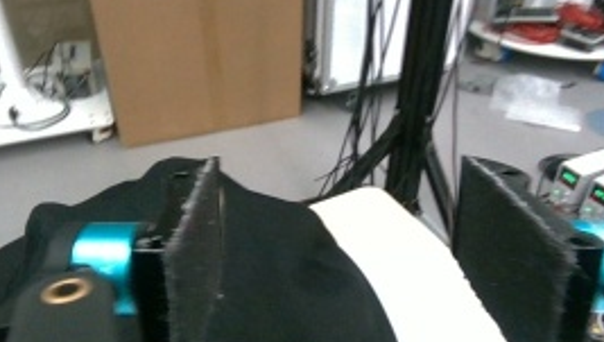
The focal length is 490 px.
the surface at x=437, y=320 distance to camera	0.5 meters
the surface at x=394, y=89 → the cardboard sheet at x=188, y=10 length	1.0 meters
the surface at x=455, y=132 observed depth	2.1 meters
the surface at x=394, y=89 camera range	2.2 meters
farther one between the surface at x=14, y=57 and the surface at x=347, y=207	The surface at x=14, y=57
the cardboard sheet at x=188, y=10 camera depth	1.7 meters
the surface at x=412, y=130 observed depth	1.4 meters
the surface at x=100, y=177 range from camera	1.8 meters
